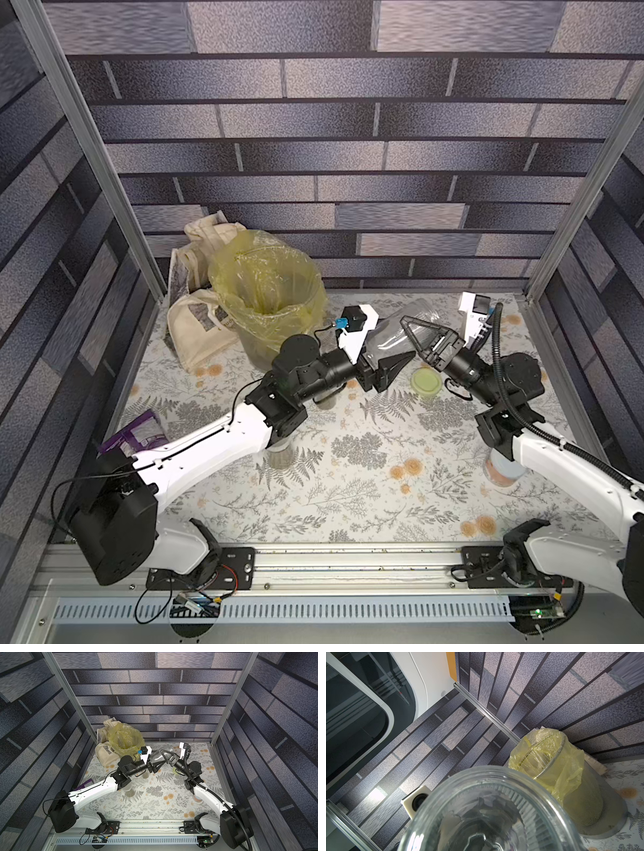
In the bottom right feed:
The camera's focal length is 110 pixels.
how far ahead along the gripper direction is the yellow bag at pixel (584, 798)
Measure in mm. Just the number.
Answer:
164
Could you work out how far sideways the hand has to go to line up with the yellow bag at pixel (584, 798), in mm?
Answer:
272 to the right
